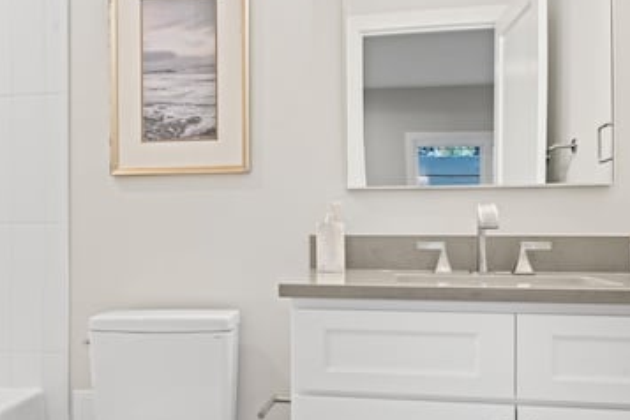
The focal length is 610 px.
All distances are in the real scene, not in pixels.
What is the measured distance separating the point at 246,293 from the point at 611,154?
112cm

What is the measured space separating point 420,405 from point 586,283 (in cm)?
56

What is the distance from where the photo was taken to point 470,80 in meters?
1.84

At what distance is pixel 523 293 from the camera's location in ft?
4.13

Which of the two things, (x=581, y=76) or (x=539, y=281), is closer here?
(x=539, y=281)

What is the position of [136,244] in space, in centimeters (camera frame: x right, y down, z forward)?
(-57, 11, 192)

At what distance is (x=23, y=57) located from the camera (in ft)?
6.46

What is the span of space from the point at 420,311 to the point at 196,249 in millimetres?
849

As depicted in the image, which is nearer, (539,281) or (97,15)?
(539,281)

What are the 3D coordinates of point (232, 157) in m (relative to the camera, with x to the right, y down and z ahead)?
(-0.26, -0.16, 1.90)

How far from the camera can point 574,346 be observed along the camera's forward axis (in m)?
1.26

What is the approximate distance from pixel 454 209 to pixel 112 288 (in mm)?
1091

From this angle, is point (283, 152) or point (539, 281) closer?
point (539, 281)

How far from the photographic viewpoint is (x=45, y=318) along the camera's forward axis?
6.31 feet

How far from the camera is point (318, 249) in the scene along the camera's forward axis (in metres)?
1.76

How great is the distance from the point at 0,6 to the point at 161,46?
22.3 inches

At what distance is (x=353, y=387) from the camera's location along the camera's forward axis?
4.26 ft

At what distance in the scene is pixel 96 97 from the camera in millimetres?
1964

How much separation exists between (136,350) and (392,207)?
856mm

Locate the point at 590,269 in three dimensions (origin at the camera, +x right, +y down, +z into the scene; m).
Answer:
(0.77, 0.17, 1.79)

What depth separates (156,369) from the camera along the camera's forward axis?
1680mm
